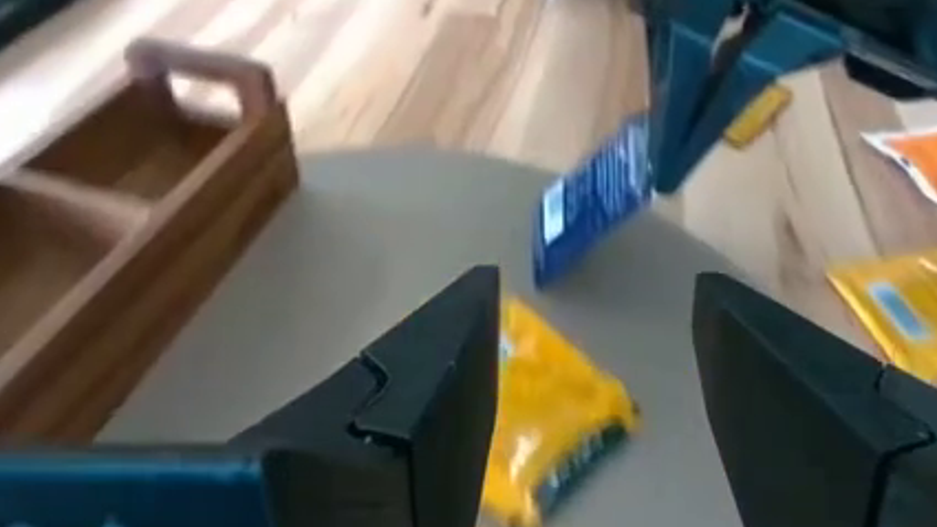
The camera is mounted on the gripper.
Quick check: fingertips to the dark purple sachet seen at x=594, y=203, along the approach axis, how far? about 6.8 in
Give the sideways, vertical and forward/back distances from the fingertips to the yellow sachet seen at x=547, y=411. left by 0.4 in; down by 4.5 in; forward by 4.8 in
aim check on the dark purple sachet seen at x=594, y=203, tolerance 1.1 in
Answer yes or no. no
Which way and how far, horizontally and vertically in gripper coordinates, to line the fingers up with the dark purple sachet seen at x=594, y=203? right by 0.3 in; down by 2.0 in
